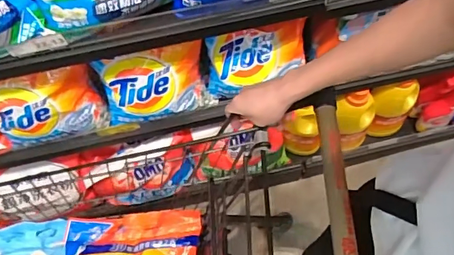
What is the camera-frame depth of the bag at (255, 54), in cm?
94.6
